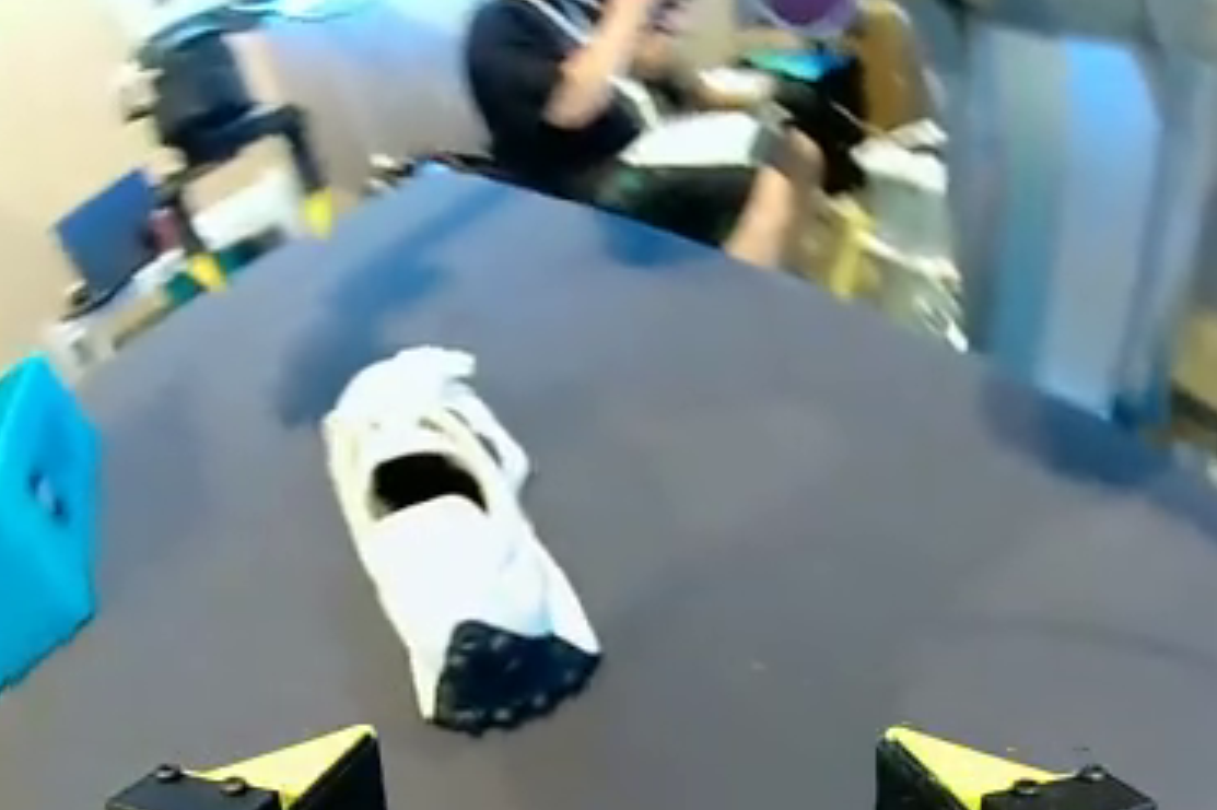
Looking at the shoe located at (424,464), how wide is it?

about 7.5 cm

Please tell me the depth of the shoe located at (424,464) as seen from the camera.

about 34.4 cm

